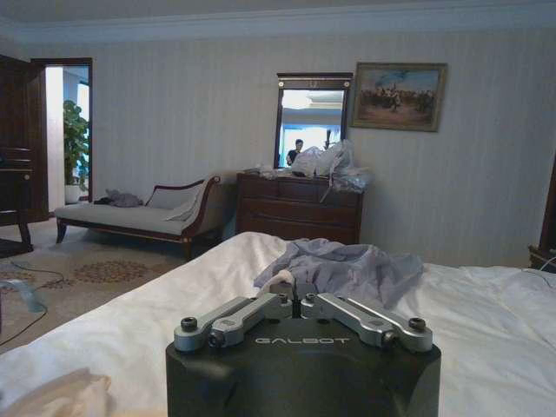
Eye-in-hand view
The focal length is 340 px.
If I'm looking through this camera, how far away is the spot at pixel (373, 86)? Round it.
3.27 metres.
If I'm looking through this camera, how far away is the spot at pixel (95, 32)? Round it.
4.02 metres.
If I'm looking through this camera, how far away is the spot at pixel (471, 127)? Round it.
3.09 metres.
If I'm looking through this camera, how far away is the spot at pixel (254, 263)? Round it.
1.25 metres.
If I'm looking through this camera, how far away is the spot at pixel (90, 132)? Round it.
4.19 metres.
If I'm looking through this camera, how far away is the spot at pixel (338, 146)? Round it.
3.09 metres.
